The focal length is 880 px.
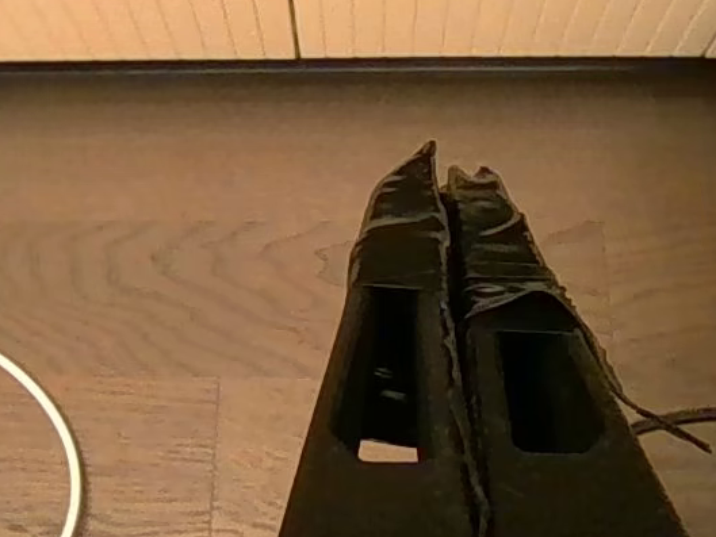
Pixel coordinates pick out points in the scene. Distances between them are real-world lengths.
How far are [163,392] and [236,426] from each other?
2.57 inches

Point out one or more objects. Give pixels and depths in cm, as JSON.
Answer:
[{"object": "wood floor", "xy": [164, 302], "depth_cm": 73.2}]

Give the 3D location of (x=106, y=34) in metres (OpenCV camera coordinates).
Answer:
(-0.176, -0.165, 0.614)

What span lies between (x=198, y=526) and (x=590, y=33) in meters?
0.466

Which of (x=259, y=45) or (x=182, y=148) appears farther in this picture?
(x=182, y=148)

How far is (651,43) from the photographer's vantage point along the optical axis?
2.094 ft

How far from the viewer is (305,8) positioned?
58.9 cm

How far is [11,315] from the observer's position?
2.390ft

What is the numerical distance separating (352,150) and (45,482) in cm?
36.9

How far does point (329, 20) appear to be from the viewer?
0.604 meters

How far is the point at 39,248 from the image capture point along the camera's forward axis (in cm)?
74.7

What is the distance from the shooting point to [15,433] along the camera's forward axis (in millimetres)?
699

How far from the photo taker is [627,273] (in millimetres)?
735

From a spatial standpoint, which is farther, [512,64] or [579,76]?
[579,76]

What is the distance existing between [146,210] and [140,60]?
0.433 ft

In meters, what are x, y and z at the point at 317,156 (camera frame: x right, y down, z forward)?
(-0.034, -0.099, 0.773)

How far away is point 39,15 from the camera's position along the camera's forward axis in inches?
23.26
